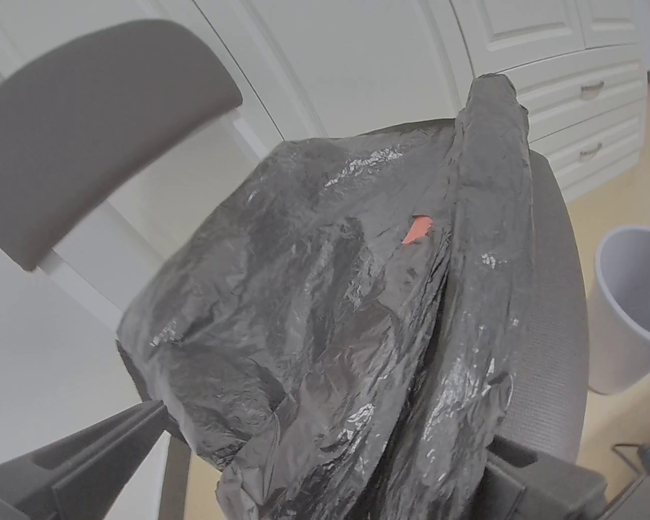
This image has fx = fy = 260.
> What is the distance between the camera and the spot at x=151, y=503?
380 mm, roughly.
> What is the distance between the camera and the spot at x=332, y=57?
387 mm, roughly.
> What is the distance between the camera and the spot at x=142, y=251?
539 mm, roughly.
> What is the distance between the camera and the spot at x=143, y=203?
478 mm, roughly.
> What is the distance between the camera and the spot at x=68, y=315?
390 mm, roughly.
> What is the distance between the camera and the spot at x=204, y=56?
306 mm, roughly.
